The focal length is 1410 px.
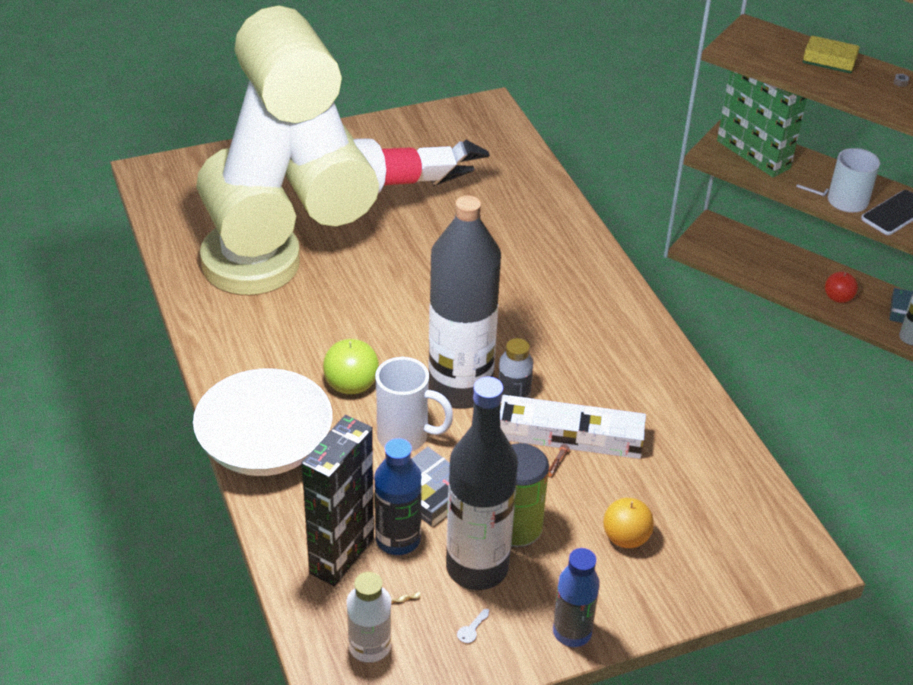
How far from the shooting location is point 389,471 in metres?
1.62

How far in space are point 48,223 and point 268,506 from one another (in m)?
1.77

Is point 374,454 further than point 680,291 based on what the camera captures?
No

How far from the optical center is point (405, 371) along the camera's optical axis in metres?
1.81

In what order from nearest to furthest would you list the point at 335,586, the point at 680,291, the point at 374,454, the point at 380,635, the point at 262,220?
the point at 380,635
the point at 335,586
the point at 374,454
the point at 262,220
the point at 680,291

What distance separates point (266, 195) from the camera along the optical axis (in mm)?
1941

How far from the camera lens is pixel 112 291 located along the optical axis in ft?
10.27

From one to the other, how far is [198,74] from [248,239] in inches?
75.94

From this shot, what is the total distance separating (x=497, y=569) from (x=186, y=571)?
1079 millimetres

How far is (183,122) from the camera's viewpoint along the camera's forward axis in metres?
3.61

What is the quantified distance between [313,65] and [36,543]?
1.22m

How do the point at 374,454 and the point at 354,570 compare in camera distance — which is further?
the point at 374,454

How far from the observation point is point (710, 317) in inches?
122.90

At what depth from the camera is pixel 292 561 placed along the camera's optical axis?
1690 millimetres

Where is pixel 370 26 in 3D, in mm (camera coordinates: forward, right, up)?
(3980, -244, 891)

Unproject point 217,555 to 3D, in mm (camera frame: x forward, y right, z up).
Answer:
(2601, -440, -393)

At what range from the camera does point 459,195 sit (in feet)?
7.30
